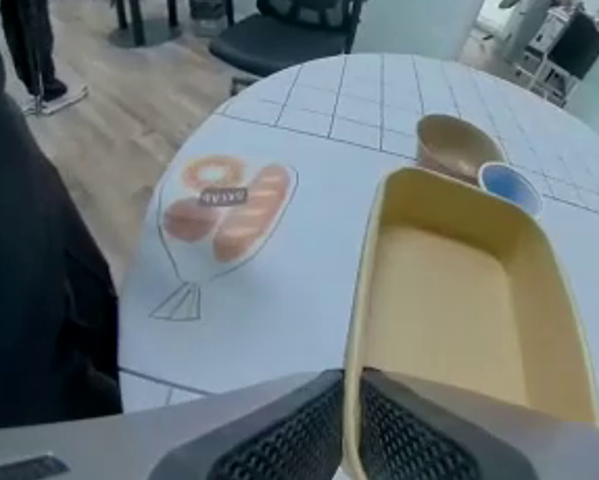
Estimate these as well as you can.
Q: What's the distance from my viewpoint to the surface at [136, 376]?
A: About 22.0 cm
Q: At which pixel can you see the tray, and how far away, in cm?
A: [476, 295], 15.2 cm
